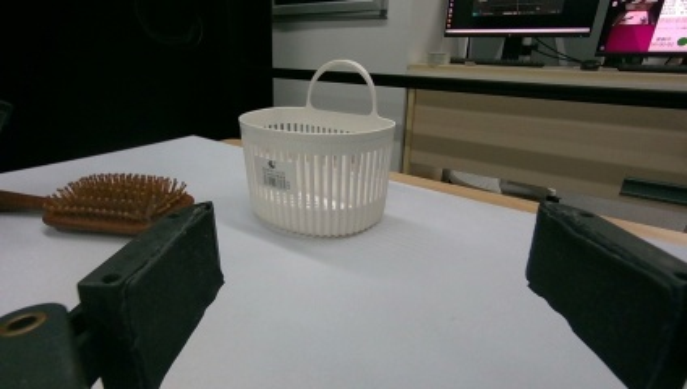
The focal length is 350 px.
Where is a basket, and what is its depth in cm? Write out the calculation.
Pixel: (315, 180)
Edge pixels: (246, 161), (392, 140)
Size in pixels = sqrt((392 - 246)^2 + (161 - 140)^2) = 148 px
Physical size: about 13.9 cm
Depth = focal length * physical size / size in pixels = 350 * 13.9 / 148 = 32.9 cm
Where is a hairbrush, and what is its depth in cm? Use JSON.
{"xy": [114, 198], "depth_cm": 33.2}
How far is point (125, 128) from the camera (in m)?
1.410
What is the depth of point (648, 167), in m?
1.146
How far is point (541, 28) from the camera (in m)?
1.487
